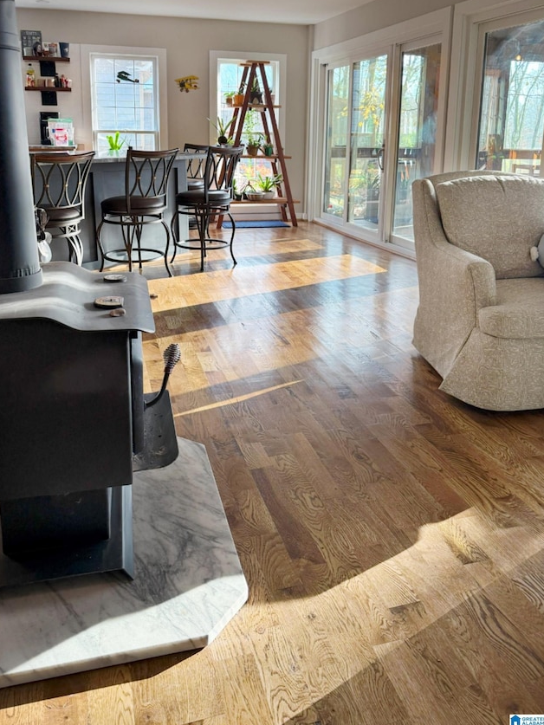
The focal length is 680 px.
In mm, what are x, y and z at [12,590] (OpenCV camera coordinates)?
(-651, 572, 1719)

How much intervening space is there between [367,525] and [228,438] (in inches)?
30.3

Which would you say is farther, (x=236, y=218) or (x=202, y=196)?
(x=236, y=218)

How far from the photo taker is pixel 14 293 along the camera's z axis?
62.0 inches

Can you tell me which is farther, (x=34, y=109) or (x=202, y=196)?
(x=34, y=109)

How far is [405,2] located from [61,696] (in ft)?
21.0

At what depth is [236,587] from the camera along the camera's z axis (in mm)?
1762

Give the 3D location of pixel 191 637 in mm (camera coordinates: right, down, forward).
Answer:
(-186, 637, 1591)

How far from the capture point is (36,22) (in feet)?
25.4

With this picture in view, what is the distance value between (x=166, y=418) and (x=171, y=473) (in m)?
0.34

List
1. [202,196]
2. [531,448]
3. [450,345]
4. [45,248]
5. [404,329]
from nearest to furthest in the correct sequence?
[45,248], [531,448], [450,345], [404,329], [202,196]

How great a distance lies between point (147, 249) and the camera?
6.08m

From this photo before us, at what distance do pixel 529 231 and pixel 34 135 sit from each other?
6.58 meters

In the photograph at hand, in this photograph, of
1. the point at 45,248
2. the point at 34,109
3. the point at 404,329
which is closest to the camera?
the point at 45,248

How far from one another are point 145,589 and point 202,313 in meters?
2.92

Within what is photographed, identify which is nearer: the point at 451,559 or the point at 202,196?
the point at 451,559

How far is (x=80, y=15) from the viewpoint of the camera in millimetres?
7849

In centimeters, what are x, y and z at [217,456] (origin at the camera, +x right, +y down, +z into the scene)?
(-20, 35, 254)

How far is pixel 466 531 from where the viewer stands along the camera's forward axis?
2065 mm

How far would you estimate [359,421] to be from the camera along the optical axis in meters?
2.86

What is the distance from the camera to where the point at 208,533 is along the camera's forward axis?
198cm

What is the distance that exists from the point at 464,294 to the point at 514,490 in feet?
3.30

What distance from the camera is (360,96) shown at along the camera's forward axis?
747 cm
